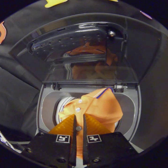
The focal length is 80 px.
Say how far the point at (72, 45) is from the point at (60, 80).
[A] 76 mm
[B] 146 mm
[C] 39 mm
B
depth from camera for the point at (44, 106)
[A] 254 mm
[B] 469 mm
A
If I'm looking through this camera, how far away is the point at (40, 57)?
[A] 145 mm
[B] 99 mm
[C] 311 mm
[D] 212 mm
A
Which object, the point at (63, 136) or the point at (35, 111), has more distance to the camera?
[A] the point at (35, 111)
[B] the point at (63, 136)
A
which of the point at (72, 45) and the point at (135, 120) does the camera see from farther away
[A] the point at (135, 120)
[B] the point at (72, 45)
A
